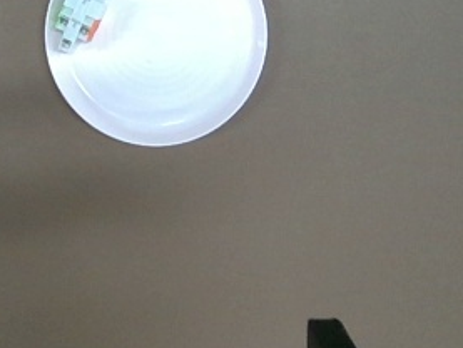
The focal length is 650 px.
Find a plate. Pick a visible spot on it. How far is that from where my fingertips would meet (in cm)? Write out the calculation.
Where the fingertips would meet: at (116, 333), depth ~ 16.4 cm
Plate: at (167, 69), depth ~ 55.4 cm
Forward = object depth - fingertip depth = 55.4 - 16.4 = 39.0 cm
Right of the fingertips ~ 1.8 cm
Down from the fingertips ~ -8.4 cm
Distance = sqrt(forward**2 + right**2 + down**2) = sqrt(39.0**2 + 1.8**2 + (-8.4)**2) = 39.9 cm
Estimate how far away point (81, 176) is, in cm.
57.2
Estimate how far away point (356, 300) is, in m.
0.584
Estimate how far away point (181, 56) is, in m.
0.552
